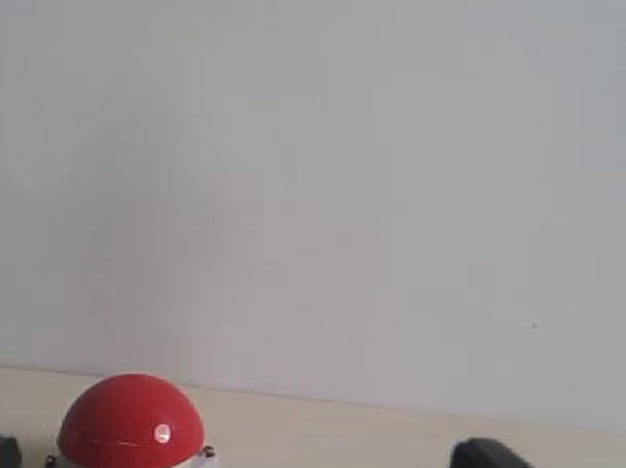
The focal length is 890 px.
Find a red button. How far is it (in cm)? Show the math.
Position in the image: (131, 425)
Edge pixels: (64, 424), (202, 424)
Span in pixels = 202 − 64 = 138 px
True span ≈ 8.4 cm
Distance from the camera = focal length × true span ÷ span in pixels = 890 × 8.4 ÷ 138 = 54.2 cm
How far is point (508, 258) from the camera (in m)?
0.650
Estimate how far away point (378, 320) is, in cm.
68.3
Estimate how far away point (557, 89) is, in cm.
60.9
